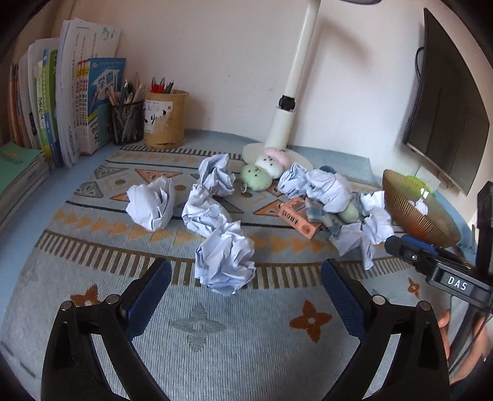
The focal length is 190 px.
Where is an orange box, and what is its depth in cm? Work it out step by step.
Position in the image: (291, 212)
Endpoints: (284, 202), (318, 229)
Apparent span = sqrt((318 - 284)^2 + (229 - 202)^2) = 43 px
True span: about 5.7 cm
Depth = focal length * true span / apparent span = 190 * 5.7 / 43 = 25.2 cm
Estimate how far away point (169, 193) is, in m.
0.188
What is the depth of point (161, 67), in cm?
33.1
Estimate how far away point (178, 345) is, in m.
0.108
